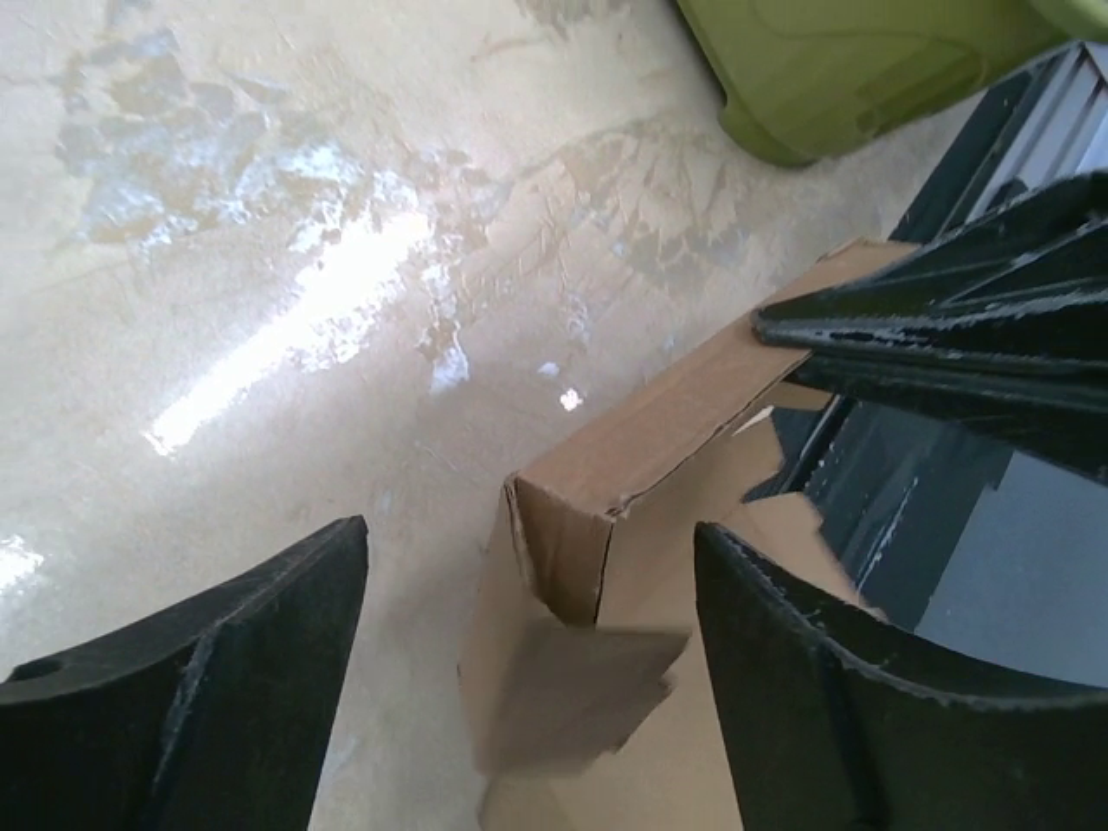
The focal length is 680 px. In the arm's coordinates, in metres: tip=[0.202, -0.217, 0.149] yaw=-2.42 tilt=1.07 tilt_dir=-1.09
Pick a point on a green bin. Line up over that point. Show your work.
Green bin: pixel (821, 77)
Going straight down, the gripper lands at: (527, 532)
Error right in the picture ≈ 0.175 m
Error up in the picture ≈ 0.215 m
Picture right, in the arm's axes = (cos(yaw), sin(yaw)) = (cos(-2.42), sin(-2.42)) = (-0.751, -0.661)
Picture up, in the arm's axes = (-sin(yaw), cos(yaw)) = (0.661, -0.751)
Move = error right × picture right + error up × picture up = 0.175 × (-0.751, -0.661) + 0.215 × (0.661, -0.751) = (0.011, -0.277) m
Goal = tip + move = (0.202, -0.217) + (0.011, -0.277) = (0.213, -0.494) m
Length of the move = √(0.011² + (-0.277)²) = 0.277 m
Lined up already (within 0.02 m)? 0.277 ≥ 0.02, so no
